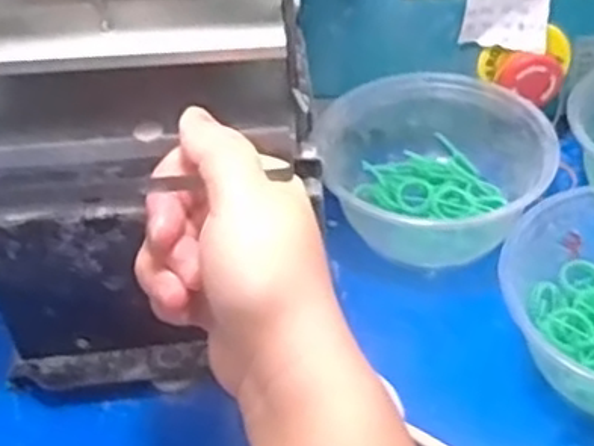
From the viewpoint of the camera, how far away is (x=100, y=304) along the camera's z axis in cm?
42.7

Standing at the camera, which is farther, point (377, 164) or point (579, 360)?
point (377, 164)

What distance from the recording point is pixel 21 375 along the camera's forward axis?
1.485 feet

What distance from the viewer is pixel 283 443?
0.307 m

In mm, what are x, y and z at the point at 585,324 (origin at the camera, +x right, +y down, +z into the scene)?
(142, 50, 422)

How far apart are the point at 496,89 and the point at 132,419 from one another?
287 millimetres

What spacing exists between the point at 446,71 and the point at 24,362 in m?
0.290

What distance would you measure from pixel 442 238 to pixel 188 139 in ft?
0.680

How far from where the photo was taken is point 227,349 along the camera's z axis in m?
0.323

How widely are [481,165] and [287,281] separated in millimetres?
264

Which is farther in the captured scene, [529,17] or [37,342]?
[529,17]

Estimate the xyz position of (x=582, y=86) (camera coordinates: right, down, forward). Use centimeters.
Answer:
(18.3, -8.7, 55.0)

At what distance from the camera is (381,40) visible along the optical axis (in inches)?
20.75

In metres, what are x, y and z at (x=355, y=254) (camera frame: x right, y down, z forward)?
(0.035, 0.019, 0.516)

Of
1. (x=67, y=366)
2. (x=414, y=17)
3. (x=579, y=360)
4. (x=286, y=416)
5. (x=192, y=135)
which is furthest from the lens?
(x=414, y=17)

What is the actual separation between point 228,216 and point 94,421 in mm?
177

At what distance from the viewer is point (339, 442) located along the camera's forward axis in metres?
0.296

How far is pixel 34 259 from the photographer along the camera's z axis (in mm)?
402

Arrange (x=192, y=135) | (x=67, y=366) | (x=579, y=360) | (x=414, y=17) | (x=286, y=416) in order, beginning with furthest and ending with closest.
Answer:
(x=414, y=17)
(x=67, y=366)
(x=579, y=360)
(x=192, y=135)
(x=286, y=416)

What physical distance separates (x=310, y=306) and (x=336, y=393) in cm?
3.2

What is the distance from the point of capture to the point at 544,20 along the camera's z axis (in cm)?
52.0

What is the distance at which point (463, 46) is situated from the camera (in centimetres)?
53.0

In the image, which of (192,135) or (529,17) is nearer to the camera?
(192,135)
